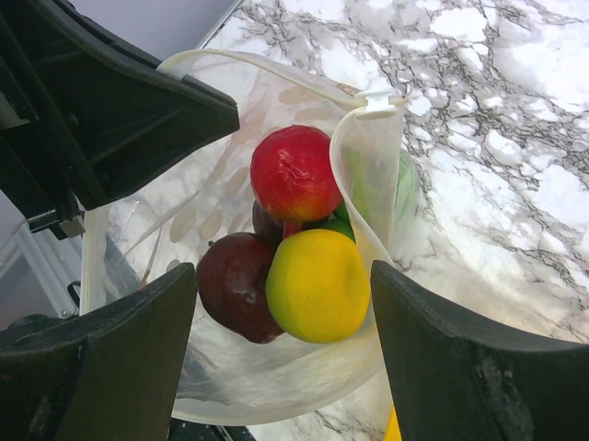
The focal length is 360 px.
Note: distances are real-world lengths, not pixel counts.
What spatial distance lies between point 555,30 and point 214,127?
1.164 ft

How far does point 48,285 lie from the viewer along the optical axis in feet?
1.605

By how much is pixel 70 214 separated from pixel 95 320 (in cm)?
7.0

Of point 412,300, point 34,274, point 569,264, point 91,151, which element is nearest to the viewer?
point 412,300

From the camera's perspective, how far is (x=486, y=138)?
34.0 centimetres

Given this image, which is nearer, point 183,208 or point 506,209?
point 506,209

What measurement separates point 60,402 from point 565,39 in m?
0.449

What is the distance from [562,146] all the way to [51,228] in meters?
0.381

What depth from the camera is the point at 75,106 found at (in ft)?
0.451

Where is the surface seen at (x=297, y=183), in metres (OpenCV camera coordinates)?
(0.000, -0.027, 0.245)

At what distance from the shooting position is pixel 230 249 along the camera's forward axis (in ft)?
0.857

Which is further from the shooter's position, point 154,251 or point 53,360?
point 154,251

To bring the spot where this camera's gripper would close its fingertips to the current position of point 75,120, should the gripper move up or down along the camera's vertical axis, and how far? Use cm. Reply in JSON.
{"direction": "up", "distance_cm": 6.0}

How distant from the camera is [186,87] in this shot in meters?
0.162

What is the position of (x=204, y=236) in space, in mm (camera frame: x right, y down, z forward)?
(-108, 16, 423)

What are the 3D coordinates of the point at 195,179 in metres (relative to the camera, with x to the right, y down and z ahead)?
(-0.125, -0.053, 0.446)

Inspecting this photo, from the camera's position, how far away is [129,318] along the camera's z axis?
90 mm

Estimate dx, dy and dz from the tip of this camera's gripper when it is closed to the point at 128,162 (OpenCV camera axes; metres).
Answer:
(-0.072, -0.048, 0.017)

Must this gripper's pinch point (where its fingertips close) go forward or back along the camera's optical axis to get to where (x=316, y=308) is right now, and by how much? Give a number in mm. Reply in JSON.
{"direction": "forward", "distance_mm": 63}

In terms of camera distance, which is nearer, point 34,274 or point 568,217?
point 568,217

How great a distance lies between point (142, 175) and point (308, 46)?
13.33 inches

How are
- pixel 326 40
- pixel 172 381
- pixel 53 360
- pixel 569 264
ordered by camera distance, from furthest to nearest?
pixel 326 40
pixel 569 264
pixel 172 381
pixel 53 360

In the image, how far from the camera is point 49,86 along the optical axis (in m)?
0.124

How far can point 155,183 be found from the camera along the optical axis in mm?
468

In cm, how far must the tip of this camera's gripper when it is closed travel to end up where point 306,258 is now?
7.1

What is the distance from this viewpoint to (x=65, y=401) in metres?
0.065

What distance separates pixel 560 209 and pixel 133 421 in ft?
1.143
